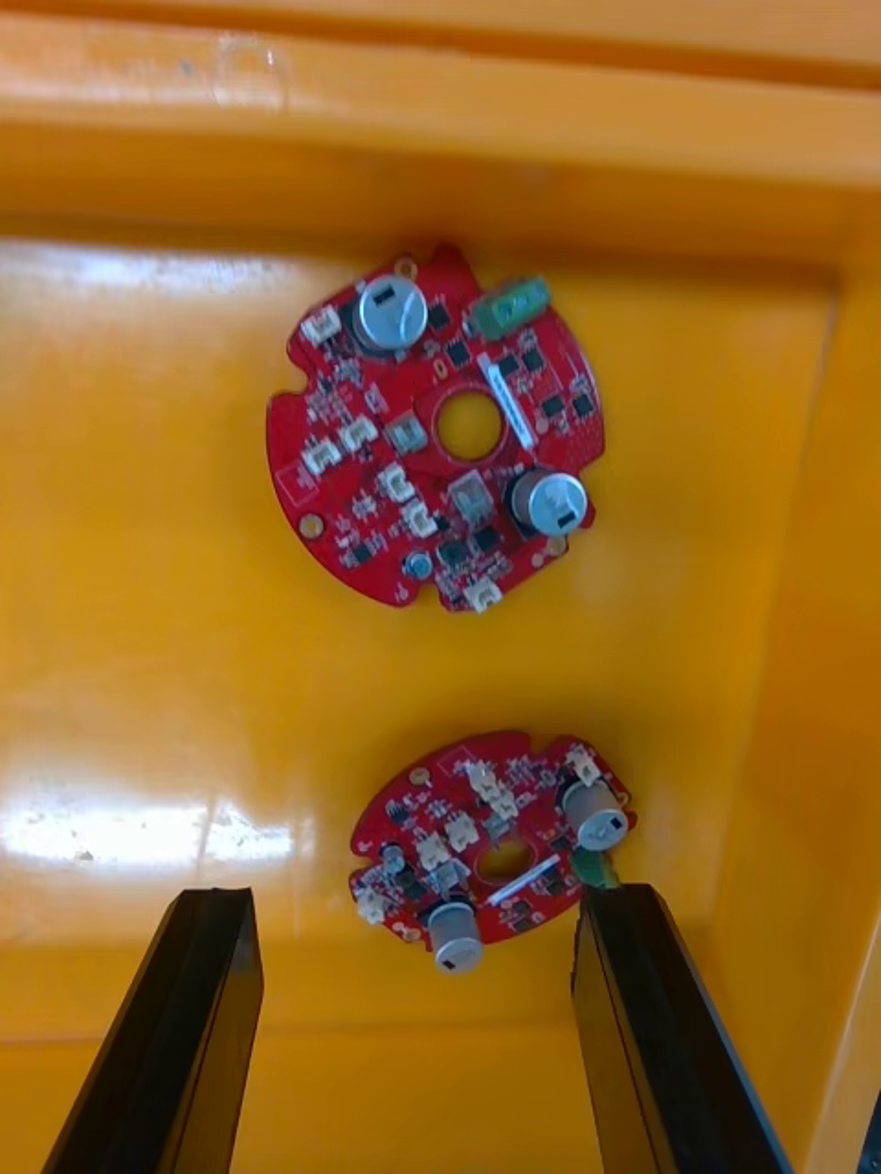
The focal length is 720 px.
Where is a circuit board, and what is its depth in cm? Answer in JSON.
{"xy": [366, 470], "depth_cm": 18.7}
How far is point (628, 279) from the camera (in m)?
0.191
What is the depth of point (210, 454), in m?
0.195
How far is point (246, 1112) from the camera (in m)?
0.240
